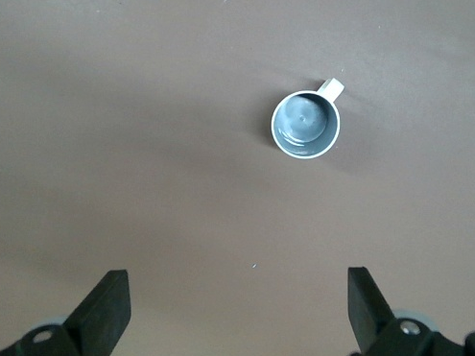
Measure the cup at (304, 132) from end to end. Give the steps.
Real span ≈ 9.3 cm
Opposite edges: (301, 158), (309, 91)
Span in pixels = √((309 − 301)² + (158 − 91)²) = 67 px
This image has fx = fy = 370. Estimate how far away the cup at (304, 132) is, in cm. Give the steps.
Depth = focal length × real span / span in pixels = 370 × 9.3 / 67 = 51.4 cm
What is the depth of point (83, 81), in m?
0.554
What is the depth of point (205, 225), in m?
0.575
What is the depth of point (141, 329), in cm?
60.7
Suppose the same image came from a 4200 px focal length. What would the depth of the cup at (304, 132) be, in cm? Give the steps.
Depth = focal length × real span / span in pixels = 4200 × 9.3 / 67 = 583.0 cm
